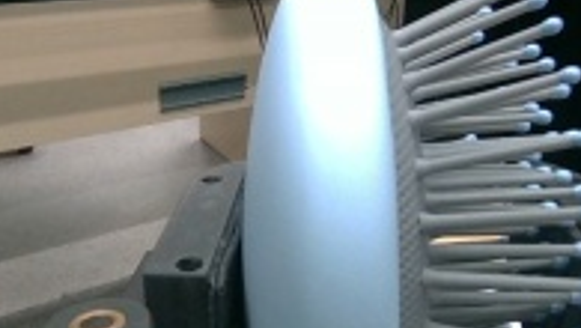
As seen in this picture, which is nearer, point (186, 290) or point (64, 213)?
point (186, 290)

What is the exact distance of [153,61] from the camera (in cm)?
137.5

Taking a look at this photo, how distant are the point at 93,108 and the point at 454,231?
1345 millimetres

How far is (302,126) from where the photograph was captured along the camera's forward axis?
2.98 inches

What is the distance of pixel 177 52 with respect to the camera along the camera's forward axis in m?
1.391

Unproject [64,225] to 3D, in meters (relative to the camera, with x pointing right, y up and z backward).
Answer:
(-0.569, -0.155, -1.654)

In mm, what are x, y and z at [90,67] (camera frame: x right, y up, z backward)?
(-396, 192, -1310)

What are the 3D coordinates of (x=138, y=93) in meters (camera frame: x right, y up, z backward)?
(-0.320, 0.148, -1.390)

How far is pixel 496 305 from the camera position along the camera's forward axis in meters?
0.086

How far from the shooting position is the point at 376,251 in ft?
0.235

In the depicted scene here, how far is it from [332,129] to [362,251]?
15 mm

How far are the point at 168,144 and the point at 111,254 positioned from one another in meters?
0.620

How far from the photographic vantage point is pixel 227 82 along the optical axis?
4.894ft

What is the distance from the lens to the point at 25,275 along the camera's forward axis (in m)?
1.458

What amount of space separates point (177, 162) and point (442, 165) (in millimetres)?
1929

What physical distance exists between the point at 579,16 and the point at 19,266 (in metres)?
1.347

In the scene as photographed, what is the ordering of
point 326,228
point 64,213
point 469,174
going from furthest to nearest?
point 64,213 > point 469,174 > point 326,228

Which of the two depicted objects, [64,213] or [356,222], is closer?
[356,222]

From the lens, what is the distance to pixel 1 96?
1245 mm

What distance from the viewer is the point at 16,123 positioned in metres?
1.284

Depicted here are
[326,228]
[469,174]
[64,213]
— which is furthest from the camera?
[64,213]

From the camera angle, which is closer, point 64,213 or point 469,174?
point 469,174
